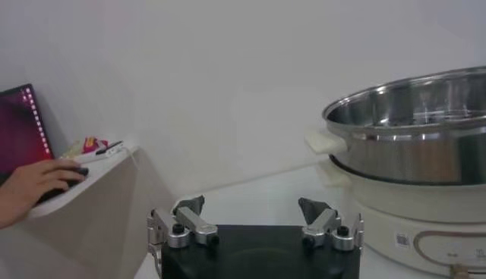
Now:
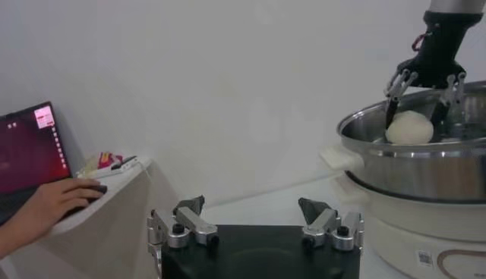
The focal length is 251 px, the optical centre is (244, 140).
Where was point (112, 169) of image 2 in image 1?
[96, 154]
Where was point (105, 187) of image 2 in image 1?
[86, 169]
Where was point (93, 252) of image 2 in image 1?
[79, 238]
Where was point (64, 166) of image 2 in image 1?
[47, 151]
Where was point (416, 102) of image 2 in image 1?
[401, 88]
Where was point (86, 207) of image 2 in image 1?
[68, 190]
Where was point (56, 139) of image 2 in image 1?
[38, 123]
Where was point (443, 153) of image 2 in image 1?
[423, 135]
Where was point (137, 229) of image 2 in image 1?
[124, 215]
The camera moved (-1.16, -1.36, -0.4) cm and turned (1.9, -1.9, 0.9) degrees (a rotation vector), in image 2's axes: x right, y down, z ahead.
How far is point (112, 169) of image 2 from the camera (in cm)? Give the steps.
Same point in image 1: (96, 154)
Lens distortion: small
Corrected for the turn = (96, 154) rotated by (-1.9, 1.9, -0.9) degrees = (107, 164)
Disparity in x = 107 − 112 = -5 px, too small to triangulate
Depth by eye ≈ 69.6 cm
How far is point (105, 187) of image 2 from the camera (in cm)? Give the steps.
Same point in image 1: (86, 169)
Lens distortion: small
Corrected for the turn = (86, 169) rotated by (-1.9, 1.9, -0.9) degrees = (97, 179)
Disparity in x = 97 − 105 = -8 px, too small to triangulate
Depth by eye ≈ 53.4 cm
